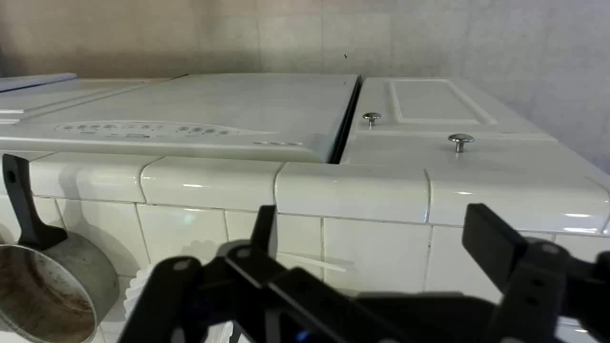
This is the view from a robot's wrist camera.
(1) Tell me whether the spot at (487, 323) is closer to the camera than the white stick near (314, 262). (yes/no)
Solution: yes
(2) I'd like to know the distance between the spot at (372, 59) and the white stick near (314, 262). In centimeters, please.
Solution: 96.6 cm
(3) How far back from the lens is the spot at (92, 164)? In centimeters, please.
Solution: 40.8 cm
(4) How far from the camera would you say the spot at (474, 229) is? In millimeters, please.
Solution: 150 mm
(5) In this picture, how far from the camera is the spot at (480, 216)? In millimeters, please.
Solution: 143 mm
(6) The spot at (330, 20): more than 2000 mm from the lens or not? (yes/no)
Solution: no
